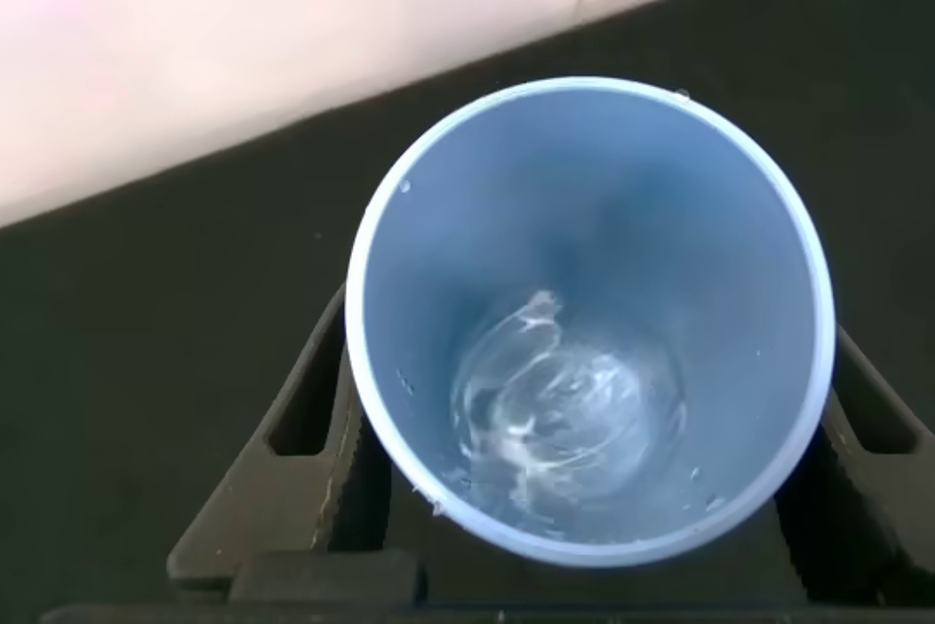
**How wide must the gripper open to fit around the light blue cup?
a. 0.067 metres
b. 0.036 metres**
a

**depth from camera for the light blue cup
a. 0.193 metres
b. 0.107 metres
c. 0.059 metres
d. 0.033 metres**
b

